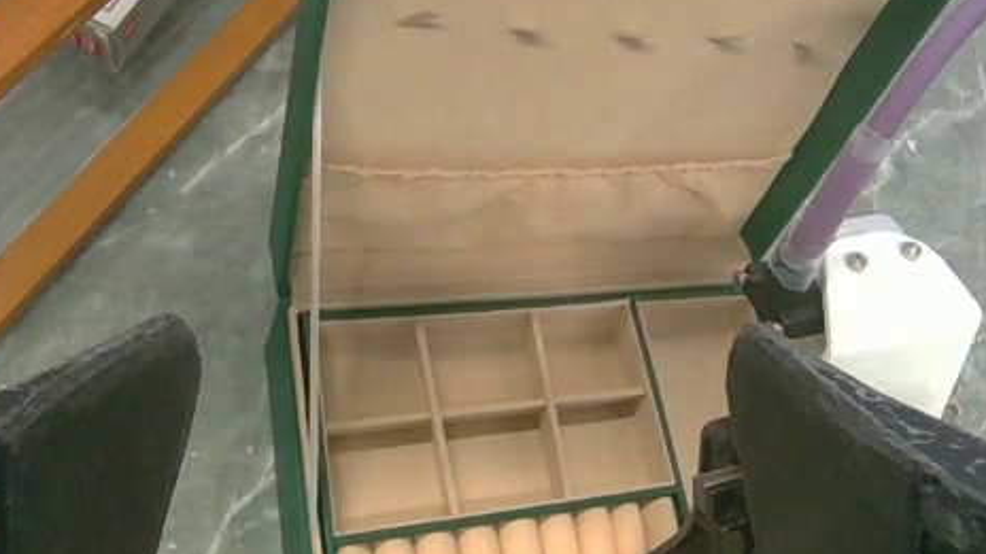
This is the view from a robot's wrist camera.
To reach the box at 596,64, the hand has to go right.
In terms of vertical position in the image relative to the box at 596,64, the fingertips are further down.
